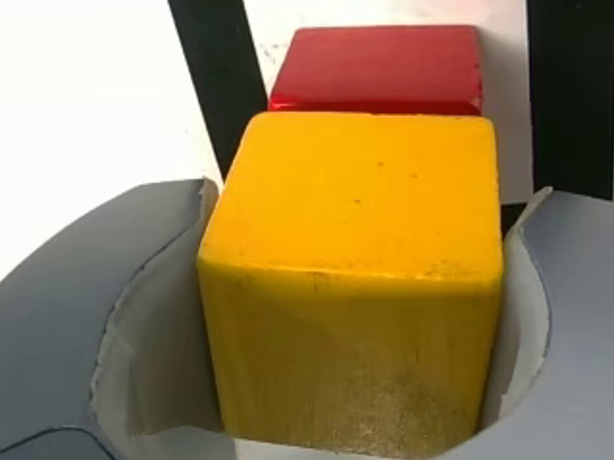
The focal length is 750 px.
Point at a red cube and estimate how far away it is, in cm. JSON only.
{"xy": [385, 68], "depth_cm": 15.3}
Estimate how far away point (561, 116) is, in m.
0.175
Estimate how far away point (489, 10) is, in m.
0.164
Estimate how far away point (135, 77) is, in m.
0.194
